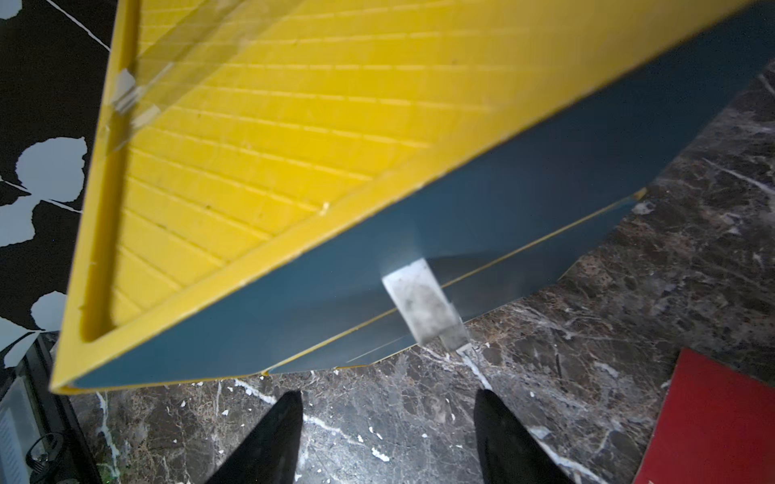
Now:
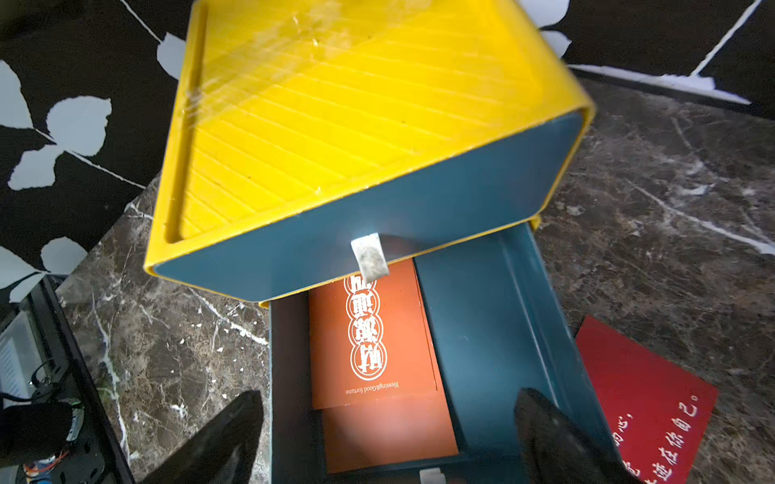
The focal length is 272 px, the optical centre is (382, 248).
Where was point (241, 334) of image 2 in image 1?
[247, 393]
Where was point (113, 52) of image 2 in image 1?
[80, 85]
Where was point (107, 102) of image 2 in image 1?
[81, 141]
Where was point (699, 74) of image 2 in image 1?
out of view
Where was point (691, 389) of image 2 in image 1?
out of view
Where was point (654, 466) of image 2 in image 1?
out of view
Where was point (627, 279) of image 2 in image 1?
[731, 294]
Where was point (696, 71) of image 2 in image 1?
out of view
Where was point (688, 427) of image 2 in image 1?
out of view
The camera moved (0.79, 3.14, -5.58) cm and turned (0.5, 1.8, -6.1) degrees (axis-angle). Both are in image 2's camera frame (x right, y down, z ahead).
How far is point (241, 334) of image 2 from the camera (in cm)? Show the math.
Match in image 1: (247, 393)
Lens distortion: small, but non-square pixels can throw off triangulation
Depth ≈ 35.3 cm
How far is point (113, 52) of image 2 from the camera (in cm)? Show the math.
Match in image 1: (80, 85)
Lens distortion: small, but non-square pixels can throw off triangulation
Depth ≈ 45.6 cm
